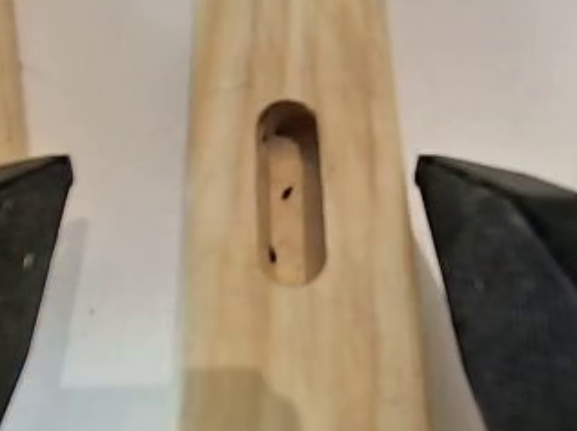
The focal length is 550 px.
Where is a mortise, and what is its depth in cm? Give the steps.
Location: (293, 250)
Opposite edges: (259, 195), (322, 192)
Size in pixels = √((322 − 259)² + (195 − 192)²) = 63 px
True size ≈ 1.1 cm
Depth = focal length × true size / size in pixels = 550 × 1.1 / 63 = 9.6 cm
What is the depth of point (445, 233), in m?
0.09
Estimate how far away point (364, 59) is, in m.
0.10
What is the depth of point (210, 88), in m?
0.10
